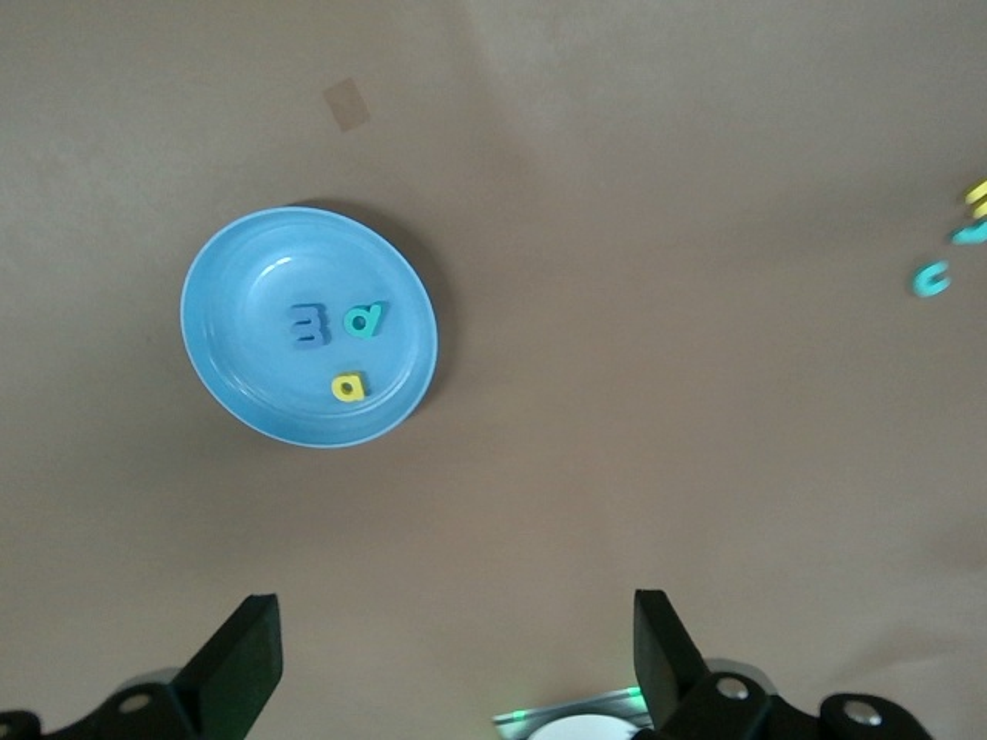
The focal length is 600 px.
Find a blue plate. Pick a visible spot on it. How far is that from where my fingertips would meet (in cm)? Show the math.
Where the fingertips would meet: pixel (460, 602), depth ≈ 16.4 cm
Blue plate: pixel (310, 332), depth ≈ 47.9 cm
Forward = object depth − fingertip depth = 47.9 − 16.4 = 31.5 cm
Right of the fingertips ≈ -14.0 cm
Down from the fingertips ≈ -9.8 cm
Distance = √(forward² + right² + down²) = √(31.5² + (-14.0)² + (-9.8)²) = 35.8 cm
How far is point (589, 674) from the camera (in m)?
0.654
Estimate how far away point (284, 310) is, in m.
0.476
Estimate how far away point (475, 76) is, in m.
0.411
